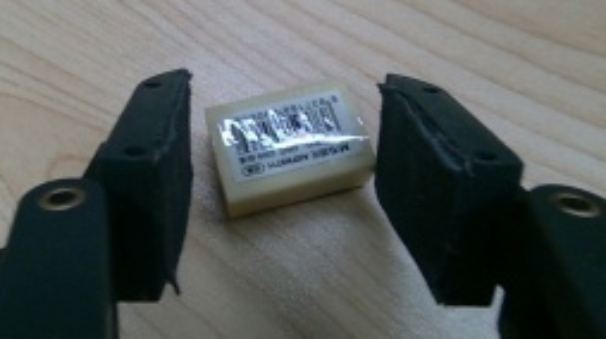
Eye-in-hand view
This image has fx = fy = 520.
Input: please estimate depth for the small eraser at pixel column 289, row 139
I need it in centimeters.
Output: 10.9 centimeters
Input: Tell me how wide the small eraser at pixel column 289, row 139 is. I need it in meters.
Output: 0.031 meters
